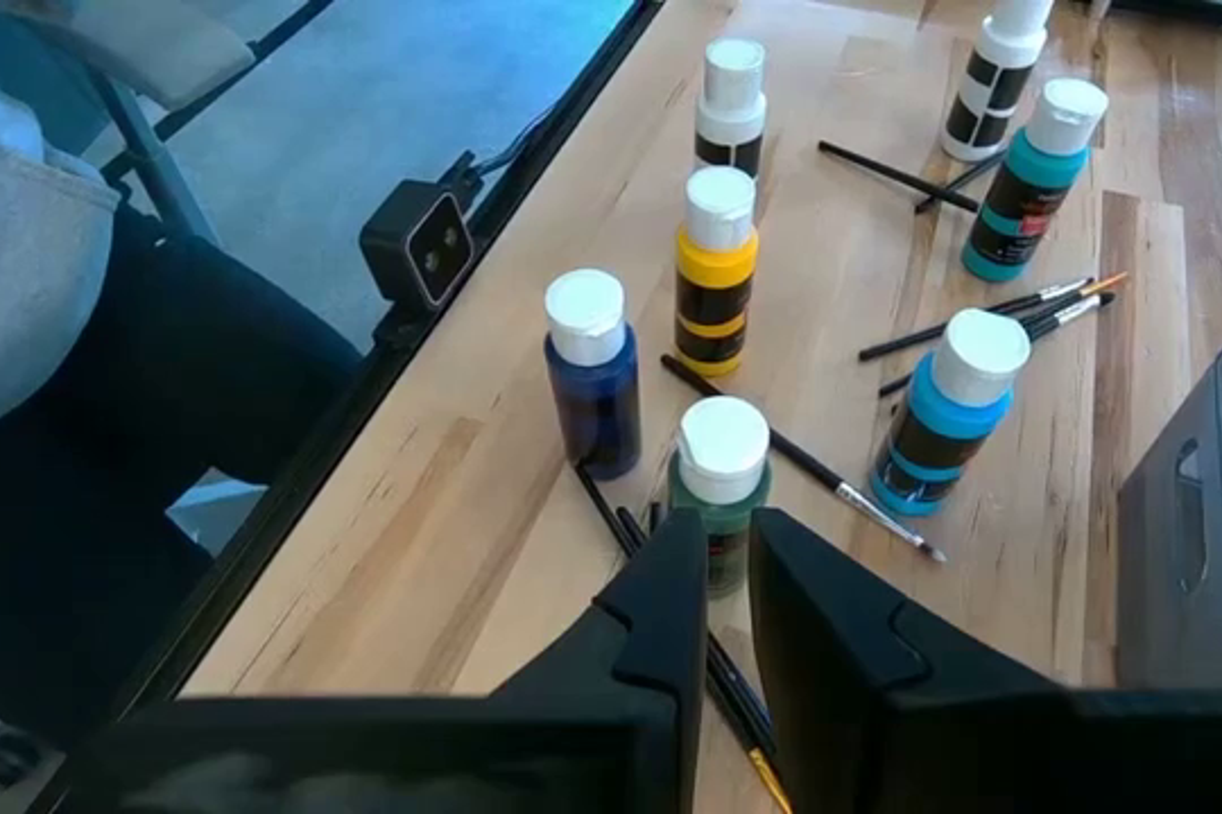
Packing a shelf left to right in the order shown in the photo, does the teal bottle at [1046, 159] go in before or after the orange-yellow bottle at [713, 236]?
after
Suppose the orange-yellow bottle at [713, 236] stays put and the teal bottle at [1046, 159] gets nudged away from it. Seen from the camera, does the teal bottle at [1046, 159] slide right or left?
right
